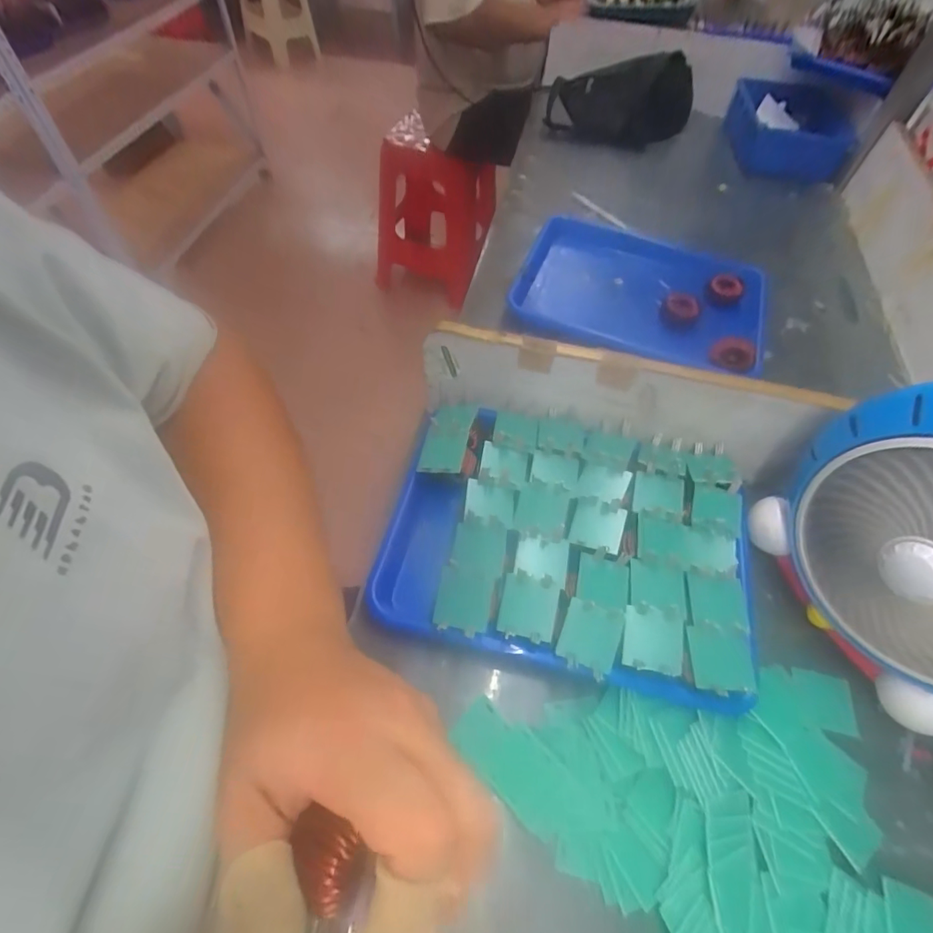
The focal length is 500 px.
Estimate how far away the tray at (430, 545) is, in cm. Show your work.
Endpoints: (372, 564), (755, 695)
Physical span ≈ 37.3 cm
Apparent span = √((755 - 372)² + (695 - 564)²) = 405 px
Distance from the camera = focal length × physical span / apparent span = 500 × 37.3 / 405 = 46.0 cm
